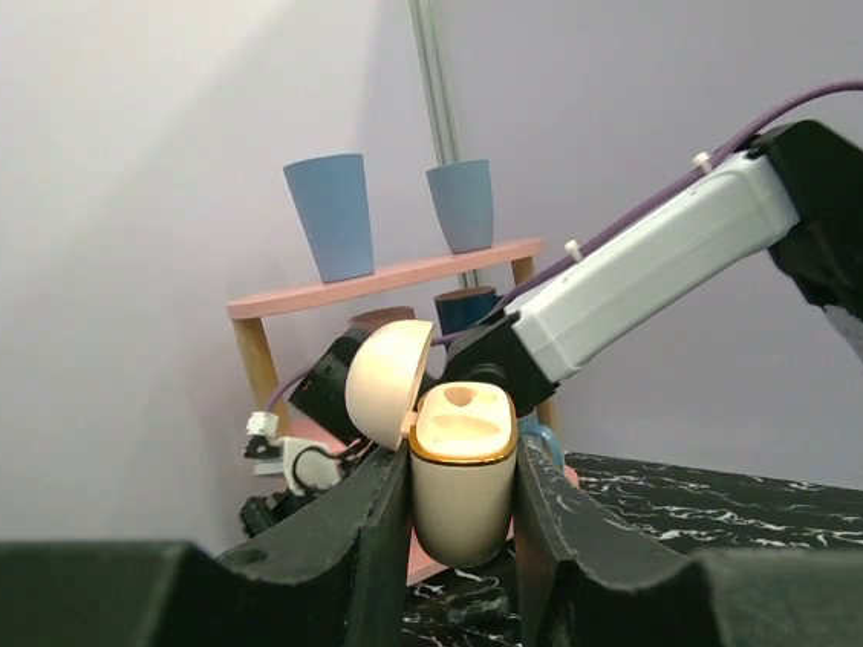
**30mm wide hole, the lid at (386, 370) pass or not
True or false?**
true

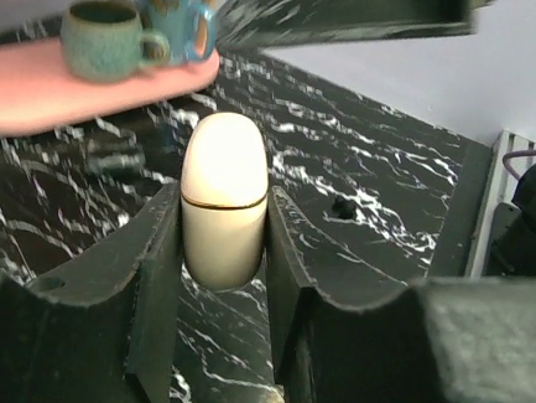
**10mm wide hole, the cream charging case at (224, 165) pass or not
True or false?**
false

